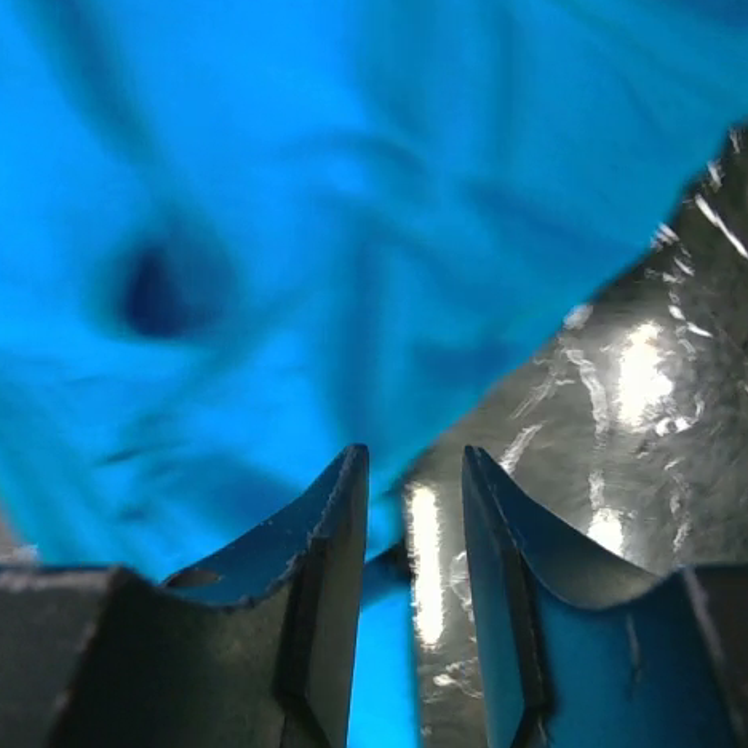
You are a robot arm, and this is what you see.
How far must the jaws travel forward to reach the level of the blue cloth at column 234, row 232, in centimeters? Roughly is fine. The blue cloth at column 234, row 232: 6 centimeters.
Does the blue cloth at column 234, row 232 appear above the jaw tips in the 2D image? Yes.
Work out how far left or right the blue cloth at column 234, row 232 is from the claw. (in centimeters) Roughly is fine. It comes to 5 centimeters left.
